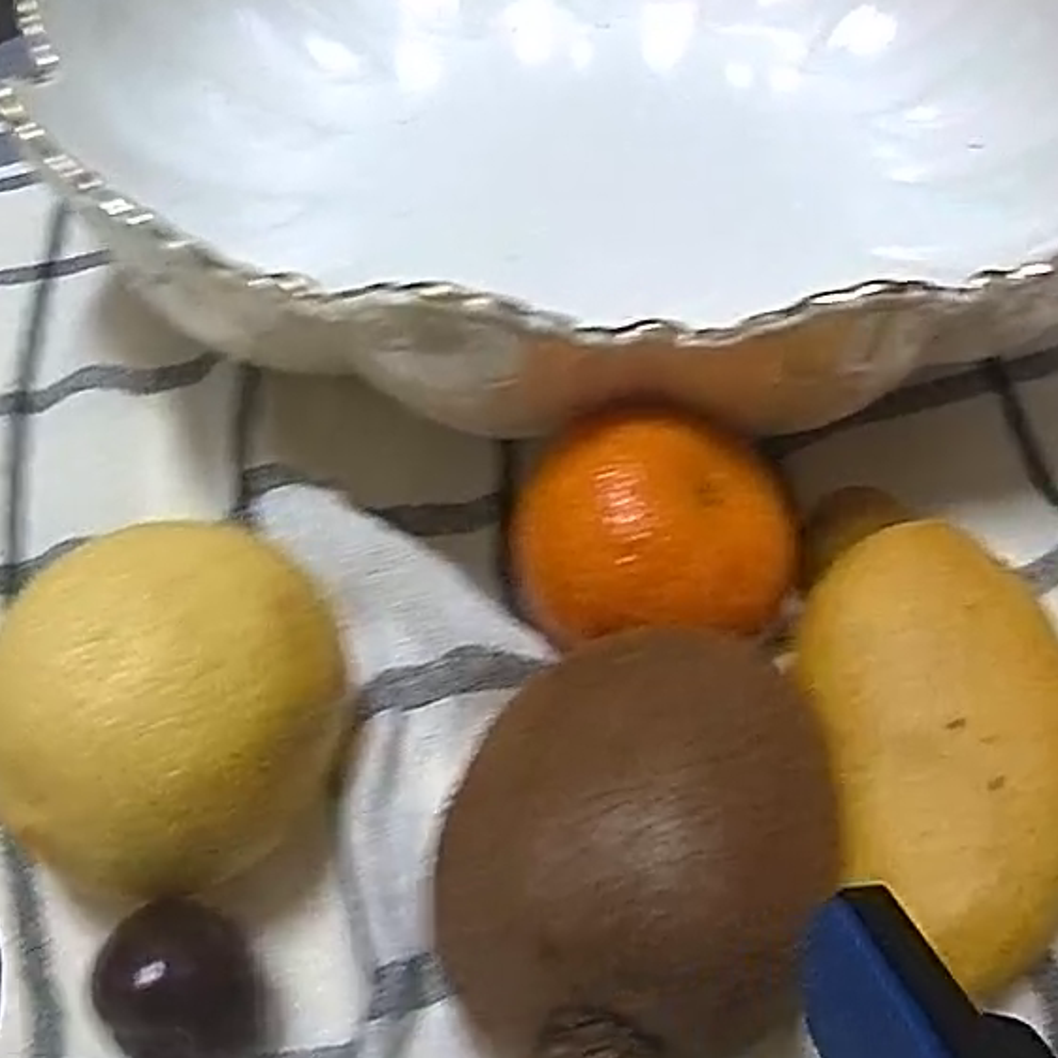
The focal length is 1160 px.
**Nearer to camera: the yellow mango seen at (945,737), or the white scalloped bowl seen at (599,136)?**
the yellow mango

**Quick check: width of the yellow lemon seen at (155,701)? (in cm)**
approx. 5.8 centimetres

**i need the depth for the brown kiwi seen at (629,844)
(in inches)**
approx. 5.2 inches

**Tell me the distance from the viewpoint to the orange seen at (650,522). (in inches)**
approx. 6.9 inches

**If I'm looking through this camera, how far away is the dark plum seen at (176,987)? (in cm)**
approx. 15.1 centimetres

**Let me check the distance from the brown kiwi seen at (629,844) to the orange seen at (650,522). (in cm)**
approx. 6.1 centimetres

